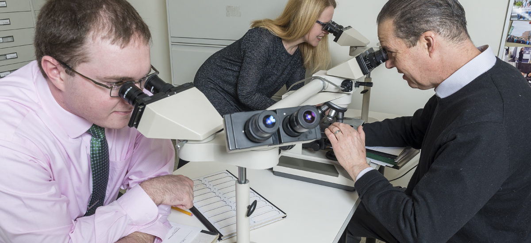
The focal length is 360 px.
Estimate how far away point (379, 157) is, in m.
1.470
